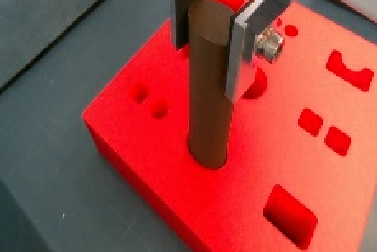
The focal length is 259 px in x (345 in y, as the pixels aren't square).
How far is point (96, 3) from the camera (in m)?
0.389
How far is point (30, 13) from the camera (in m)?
0.328
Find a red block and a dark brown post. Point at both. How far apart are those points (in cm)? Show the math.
Red block: at (180, 170), depth ≈ 20.9 cm
Dark brown post: at (208, 79), depth ≈ 15.4 cm
Offset in the image plane ≈ 5.4 cm
Depth offset = 20.9 - 15.4 = 5.5 cm
Total distance = sqrt(offset in the image plane^2 + depth offset^2) = sqrt(5.4^2 + 5.5^2) = 7.7 cm
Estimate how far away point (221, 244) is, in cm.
18.2
